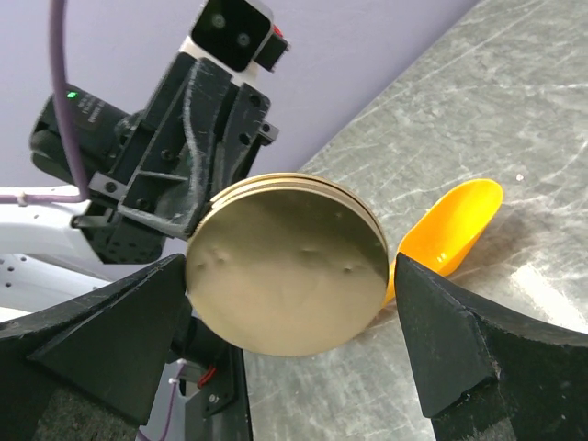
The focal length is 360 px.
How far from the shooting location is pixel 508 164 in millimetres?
397

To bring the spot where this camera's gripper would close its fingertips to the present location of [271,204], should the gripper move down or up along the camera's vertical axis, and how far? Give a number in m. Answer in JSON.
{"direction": "up", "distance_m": 0.023}

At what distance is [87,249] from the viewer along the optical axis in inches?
12.65

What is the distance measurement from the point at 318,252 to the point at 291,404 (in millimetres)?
363

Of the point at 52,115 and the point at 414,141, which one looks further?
the point at 414,141

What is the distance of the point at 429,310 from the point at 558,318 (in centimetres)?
26.1

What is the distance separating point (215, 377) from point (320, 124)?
18.93 inches

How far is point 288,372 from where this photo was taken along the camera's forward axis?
0.460 m

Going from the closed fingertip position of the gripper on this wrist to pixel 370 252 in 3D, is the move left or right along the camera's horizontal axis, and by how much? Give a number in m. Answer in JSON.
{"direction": "right", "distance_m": 0.032}

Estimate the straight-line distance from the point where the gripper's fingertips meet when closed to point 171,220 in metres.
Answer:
0.052

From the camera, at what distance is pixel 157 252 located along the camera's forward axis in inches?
12.74

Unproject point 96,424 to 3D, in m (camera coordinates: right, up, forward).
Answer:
(-0.050, -0.050, 0.087)

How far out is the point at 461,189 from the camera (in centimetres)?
36.0

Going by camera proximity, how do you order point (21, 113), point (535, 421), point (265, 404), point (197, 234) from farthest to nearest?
point (21, 113)
point (265, 404)
point (197, 234)
point (535, 421)

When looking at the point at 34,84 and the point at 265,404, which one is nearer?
the point at 265,404

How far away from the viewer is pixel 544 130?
0.389 m

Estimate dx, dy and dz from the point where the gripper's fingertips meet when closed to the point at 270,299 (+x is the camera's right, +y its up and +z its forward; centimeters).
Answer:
(-0.7, -1.4, -0.5)

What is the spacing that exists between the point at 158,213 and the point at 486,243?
323mm

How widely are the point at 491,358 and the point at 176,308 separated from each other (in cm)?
11.1

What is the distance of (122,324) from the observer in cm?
9.9

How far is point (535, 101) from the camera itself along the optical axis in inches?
16.36

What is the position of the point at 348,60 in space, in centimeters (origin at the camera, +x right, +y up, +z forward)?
(8.6, 28.4, 64.5)

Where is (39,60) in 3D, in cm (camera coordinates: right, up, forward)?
(-38.5, 23.4, 52.8)

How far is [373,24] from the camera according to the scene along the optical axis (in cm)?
61.9

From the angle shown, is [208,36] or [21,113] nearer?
[208,36]

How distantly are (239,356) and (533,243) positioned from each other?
0.410 m

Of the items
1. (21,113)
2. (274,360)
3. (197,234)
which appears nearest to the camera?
(197,234)
